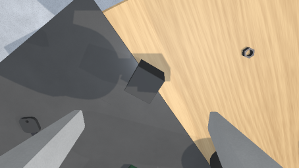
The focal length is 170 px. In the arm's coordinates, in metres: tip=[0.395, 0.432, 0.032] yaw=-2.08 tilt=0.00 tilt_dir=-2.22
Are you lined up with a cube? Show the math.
Cube: pixel (146, 82)
Where the gripper would land: (149, 90)
Error right in the picture: about -0.003 m
Error up in the picture: about 0.009 m
Picture right, in the arm's axes = (cos(yaw), sin(yaw)) = (cos(-2.08), sin(-2.08)) = (-0.487, -0.873)
Picture up, in the arm's axes = (-sin(yaw), cos(yaw)) = (0.873, -0.487)
Move = error right * picture right + error up * picture up = -0.003 * (-0.487, -0.873) + 0.009 * (0.873, -0.487) = (0.009, -0.002) m
Target = tip + move = (0.395, 0.432) + (0.009, -0.002) = (0.404, 0.430) m
Distance to move = sqrt(0.009^2 + (-0.002)^2) = 0.009 m
Lined up (within 0.02 m)? 0.009 < 0.02, so yes
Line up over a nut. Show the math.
Nut: pixel (250, 54)
Where the gripper would land: (149, 90)
Error right in the picture: about 0.103 m
Error up in the picture: about 0.030 m
Picture right, in the arm's axes = (cos(yaw), sin(yaw)) = (cos(-2.08), sin(-2.08)) = (-0.487, -0.873)
Picture up, in the arm's axes = (-sin(yaw), cos(yaw)) = (0.873, -0.487)
Move = error right * picture right + error up * picture up = 0.103 * (-0.487, -0.873) + 0.030 * (0.873, -0.487) = (-0.024, -0.105) m
Target = tip + move = (0.395, 0.432) + (-0.024, -0.105) = (0.371, 0.327) m
Distance to move = sqrt((-0.024)^2 + (-0.105)^2) = 0.108 m
Lined up before moving (within 0.02 m)? 0.108 >= 0.02, so no
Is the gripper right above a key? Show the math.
Key: pixel (29, 125)
Where the gripper would land: (149, 90)
Error right in the picture: about -0.150 m
Error up in the picture: about -0.059 m
Picture right, in the arm's axes = (cos(yaw), sin(yaw)) = (cos(-2.08), sin(-2.08)) = (-0.487, -0.873)
Picture up, in the arm's axes = (-sin(yaw), cos(yaw)) = (0.873, -0.487)
Move = error right * picture right + error up * picture up = -0.150 * (-0.487, -0.873) + (-0.059) * (0.873, -0.487) = (0.022, 0.160) m
Target = tip + move = (0.395, 0.432) + (0.022, 0.160) = (0.417, 0.592) m
Distance to move = sqrt(0.022^2 + 0.160^2) = 0.162 m
Lined up (within 0.02 m)? 0.162 >= 0.02, so no
